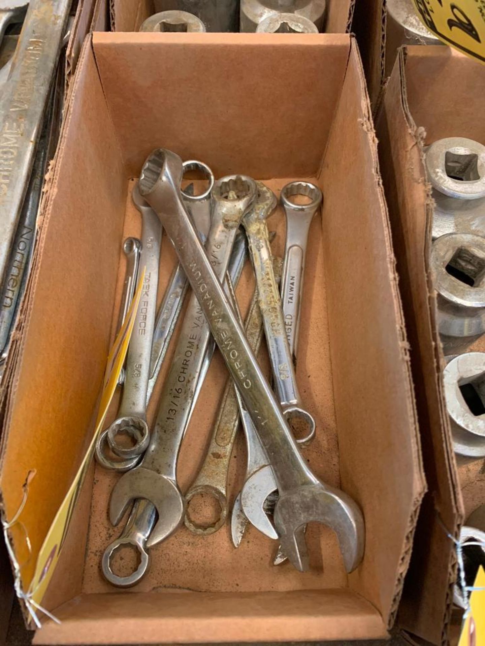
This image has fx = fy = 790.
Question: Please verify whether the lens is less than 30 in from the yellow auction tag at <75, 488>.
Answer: yep

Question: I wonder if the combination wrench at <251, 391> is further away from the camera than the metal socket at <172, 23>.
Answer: nope

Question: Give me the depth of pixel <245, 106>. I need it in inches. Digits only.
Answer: 22.0

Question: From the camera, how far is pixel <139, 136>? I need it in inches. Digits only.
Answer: 22.8

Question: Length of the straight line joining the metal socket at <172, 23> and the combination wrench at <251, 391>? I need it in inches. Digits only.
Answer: 11.2

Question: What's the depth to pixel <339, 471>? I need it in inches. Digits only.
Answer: 20.1

